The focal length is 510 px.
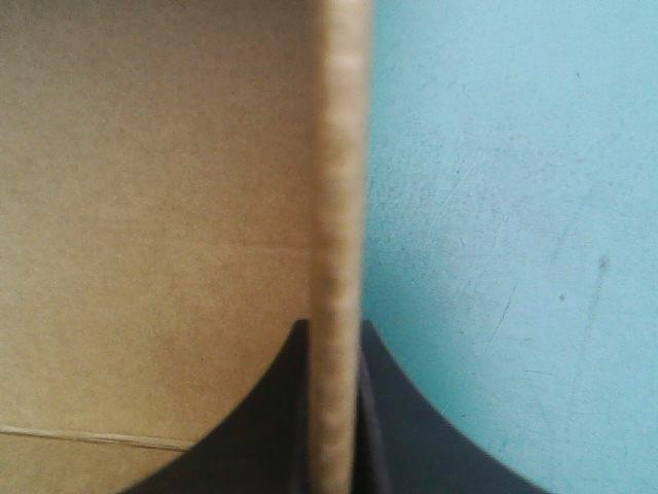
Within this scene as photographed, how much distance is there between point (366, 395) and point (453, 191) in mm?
321

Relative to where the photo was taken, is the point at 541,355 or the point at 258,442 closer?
the point at 258,442

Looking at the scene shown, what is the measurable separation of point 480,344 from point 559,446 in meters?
0.080

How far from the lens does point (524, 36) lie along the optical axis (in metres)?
0.405

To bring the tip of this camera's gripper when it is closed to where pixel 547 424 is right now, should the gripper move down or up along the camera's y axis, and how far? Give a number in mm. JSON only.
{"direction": "down", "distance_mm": 103}

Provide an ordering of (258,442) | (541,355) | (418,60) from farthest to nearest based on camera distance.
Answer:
(418,60) → (541,355) → (258,442)

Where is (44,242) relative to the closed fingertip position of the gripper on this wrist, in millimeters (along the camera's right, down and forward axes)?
(-104, -25, 64)

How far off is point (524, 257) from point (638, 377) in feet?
0.341

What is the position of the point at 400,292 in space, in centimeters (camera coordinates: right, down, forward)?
(5.5, 5.2, 38.1)

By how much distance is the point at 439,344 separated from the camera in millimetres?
368

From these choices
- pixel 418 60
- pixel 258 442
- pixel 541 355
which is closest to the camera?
pixel 258 442

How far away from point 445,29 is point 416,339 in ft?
0.821

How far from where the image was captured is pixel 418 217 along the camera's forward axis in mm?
391

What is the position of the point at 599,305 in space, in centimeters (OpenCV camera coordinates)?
(18.8, 5.7, 35.3)

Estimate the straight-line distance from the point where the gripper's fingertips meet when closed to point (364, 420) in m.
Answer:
0.042

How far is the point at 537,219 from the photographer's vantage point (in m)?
0.374

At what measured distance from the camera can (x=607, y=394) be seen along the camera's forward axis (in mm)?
340

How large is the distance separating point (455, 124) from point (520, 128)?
4.8 centimetres

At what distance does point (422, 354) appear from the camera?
1.210 ft

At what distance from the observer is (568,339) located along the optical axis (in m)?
0.352

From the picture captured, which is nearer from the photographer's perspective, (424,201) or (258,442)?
(258,442)

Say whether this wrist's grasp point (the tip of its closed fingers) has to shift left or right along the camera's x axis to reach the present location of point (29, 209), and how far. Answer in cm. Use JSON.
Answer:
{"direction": "left", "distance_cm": 10.8}

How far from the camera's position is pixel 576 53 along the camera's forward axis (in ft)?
1.294

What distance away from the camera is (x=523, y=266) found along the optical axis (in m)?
0.369

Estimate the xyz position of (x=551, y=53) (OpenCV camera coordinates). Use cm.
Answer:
(17.4, -13.2, 39.8)

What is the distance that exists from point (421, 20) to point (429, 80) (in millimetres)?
55

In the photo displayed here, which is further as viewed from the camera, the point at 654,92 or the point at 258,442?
the point at 654,92
